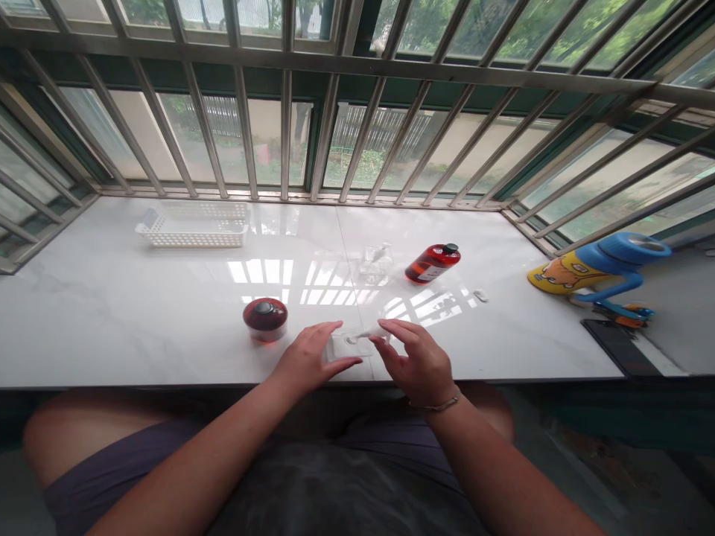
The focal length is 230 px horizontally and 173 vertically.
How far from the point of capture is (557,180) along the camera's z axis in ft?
2.961

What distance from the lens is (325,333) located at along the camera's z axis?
0.385m

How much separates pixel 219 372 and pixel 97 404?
26.2 cm

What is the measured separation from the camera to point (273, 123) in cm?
582.6

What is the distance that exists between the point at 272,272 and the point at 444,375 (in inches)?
41.73

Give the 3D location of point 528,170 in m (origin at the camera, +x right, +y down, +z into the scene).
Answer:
(0.510, -0.401, 0.862)

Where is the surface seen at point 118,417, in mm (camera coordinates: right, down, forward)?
(-423, 357, 326)

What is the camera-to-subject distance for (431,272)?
58.0cm

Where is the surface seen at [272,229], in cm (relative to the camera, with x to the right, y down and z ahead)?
(-34.1, -20.2, 86.4)

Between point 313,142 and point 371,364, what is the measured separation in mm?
750

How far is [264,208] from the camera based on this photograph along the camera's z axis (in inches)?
29.04

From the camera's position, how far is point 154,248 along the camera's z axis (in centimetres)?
49.9

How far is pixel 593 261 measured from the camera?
24.64 inches

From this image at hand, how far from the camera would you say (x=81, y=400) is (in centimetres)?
33.0

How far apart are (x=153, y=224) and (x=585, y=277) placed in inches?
41.35

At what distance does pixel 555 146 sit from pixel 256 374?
108.9 cm

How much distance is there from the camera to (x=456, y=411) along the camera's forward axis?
0.335 m
